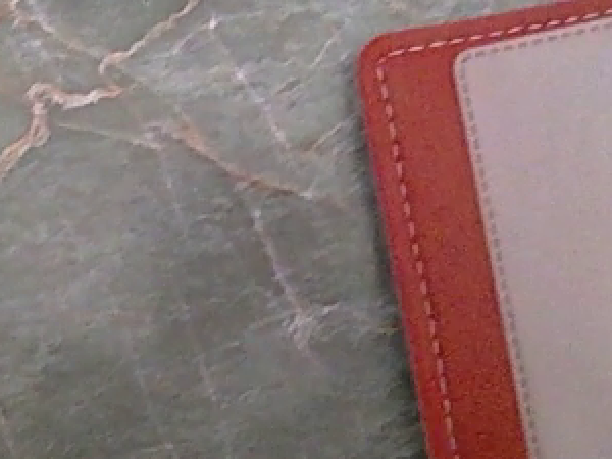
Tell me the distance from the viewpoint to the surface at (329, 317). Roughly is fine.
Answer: The z-distance from the camera to the surface at (329, 317) is 13 centimetres.
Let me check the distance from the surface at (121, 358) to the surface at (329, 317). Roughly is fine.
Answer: The Euclidean distance from the surface at (121, 358) to the surface at (329, 317) measures 3 centimetres.
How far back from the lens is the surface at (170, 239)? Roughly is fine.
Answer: The surface at (170, 239) appears at a camera distance of 12 centimetres.
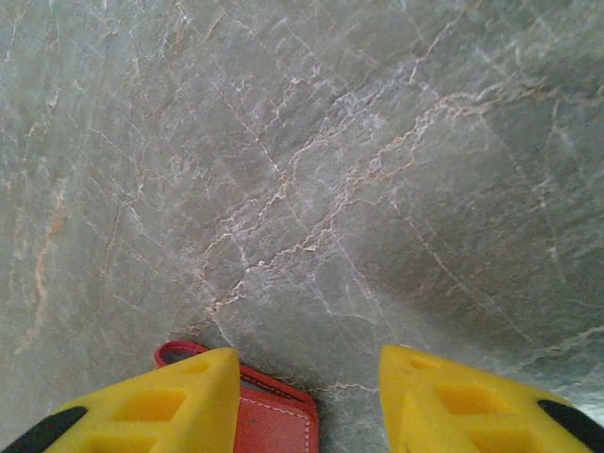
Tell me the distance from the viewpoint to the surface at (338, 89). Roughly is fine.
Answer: The z-distance from the camera to the surface at (338, 89) is 10 centimetres.
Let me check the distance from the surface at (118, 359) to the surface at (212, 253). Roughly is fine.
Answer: The Euclidean distance from the surface at (118, 359) to the surface at (212, 253) measures 11 centimetres.
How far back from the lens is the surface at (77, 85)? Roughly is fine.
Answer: The surface at (77, 85) appears at a camera distance of 16 centimetres.
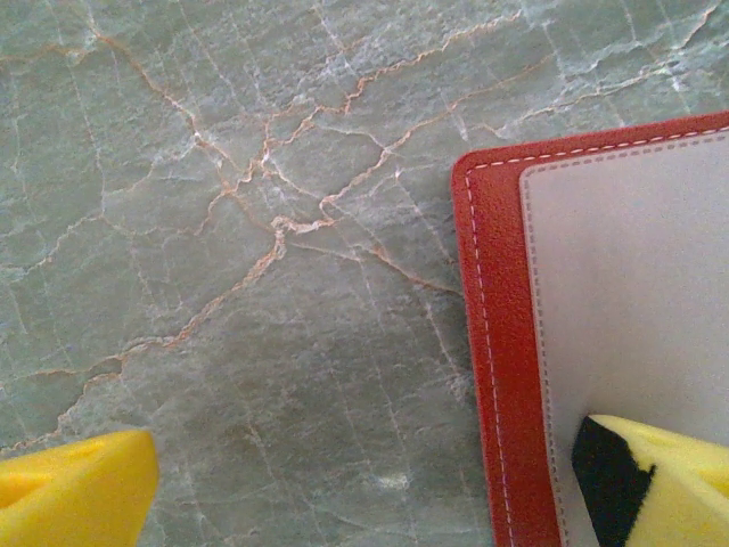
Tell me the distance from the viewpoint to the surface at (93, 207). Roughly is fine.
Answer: The z-distance from the camera to the surface at (93, 207) is 11 centimetres.
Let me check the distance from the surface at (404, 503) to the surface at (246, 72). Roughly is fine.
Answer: The Euclidean distance from the surface at (404, 503) to the surface at (246, 72) measures 11 centimetres.
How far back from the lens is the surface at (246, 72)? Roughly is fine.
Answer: The surface at (246, 72) appears at a camera distance of 10 centimetres.
